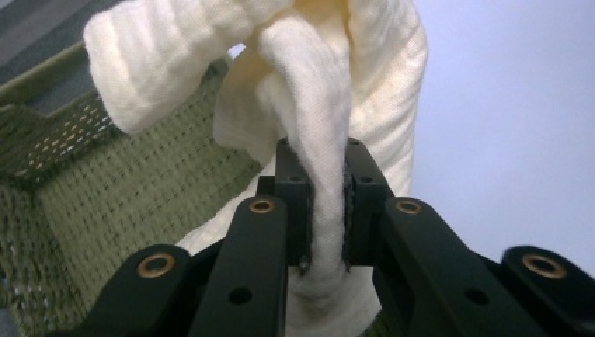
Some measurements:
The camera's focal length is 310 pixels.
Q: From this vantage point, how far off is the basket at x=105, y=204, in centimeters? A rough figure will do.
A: It's about 33 cm away.
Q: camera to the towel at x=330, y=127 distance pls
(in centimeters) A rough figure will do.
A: The camera is 9 cm from the towel at x=330, y=127.
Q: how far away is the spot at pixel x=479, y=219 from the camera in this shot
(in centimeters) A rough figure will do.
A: The spot at pixel x=479, y=219 sits about 29 cm away.
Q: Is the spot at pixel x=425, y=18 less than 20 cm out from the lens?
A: Nope
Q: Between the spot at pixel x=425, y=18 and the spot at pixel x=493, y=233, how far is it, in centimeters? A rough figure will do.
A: roughly 25 cm
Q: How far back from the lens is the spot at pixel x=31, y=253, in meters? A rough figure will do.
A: That's 0.29 m.
